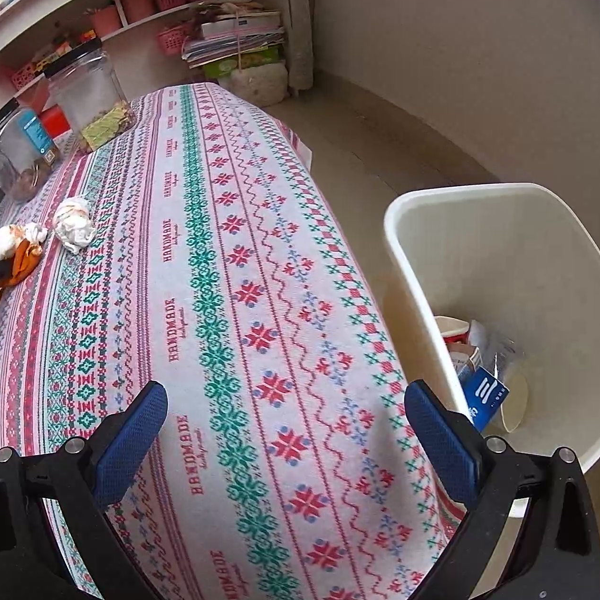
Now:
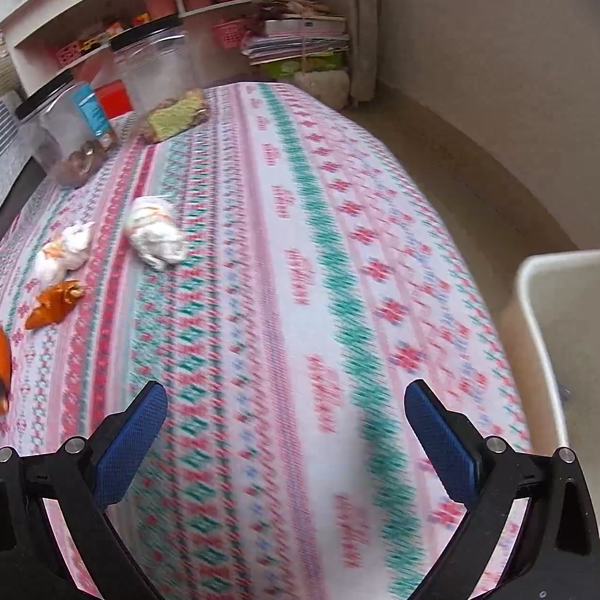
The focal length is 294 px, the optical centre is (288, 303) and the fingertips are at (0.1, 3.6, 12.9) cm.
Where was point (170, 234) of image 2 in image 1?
[79, 223]
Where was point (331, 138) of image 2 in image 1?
[225, 124]
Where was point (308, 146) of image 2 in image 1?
[202, 134]
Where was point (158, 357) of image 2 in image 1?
[69, 318]
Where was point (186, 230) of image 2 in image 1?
[98, 220]
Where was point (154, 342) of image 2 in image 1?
[67, 307]
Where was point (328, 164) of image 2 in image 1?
[214, 147]
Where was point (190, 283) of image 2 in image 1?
[94, 259]
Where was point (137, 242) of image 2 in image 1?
[59, 234]
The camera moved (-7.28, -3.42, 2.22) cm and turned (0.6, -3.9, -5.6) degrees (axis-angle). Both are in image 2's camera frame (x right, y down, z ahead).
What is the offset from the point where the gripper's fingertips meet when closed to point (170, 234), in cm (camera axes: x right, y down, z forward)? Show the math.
Same point in image 1: (79, 223)
Lens distortion: too large to triangulate
Depth ≈ 17.9 cm
Right of the camera ≈ -7.8 cm
Down from the camera ≈ -4.6 cm
Offset = (right, down, depth) − fingertips = (-7.8, -4.6, 17.9) − (0.1, 3.6, 12.9) = (-7.9, -8.2, 5.0) cm
Between the fingers? no
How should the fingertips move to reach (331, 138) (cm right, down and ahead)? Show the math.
Same point in image 1: (225, 124)
Lens distortion: too large to triangulate
Depth ≈ 25.6 cm
Right of the camera ≈ 4.3 cm
Down from the camera ≈ -16.3 cm
Offset = (right, down, depth) − fingertips = (4.3, -16.3, 25.6) − (0.1, 3.6, 12.9) = (4.2, -19.9, 12.7) cm
Between the fingers? no
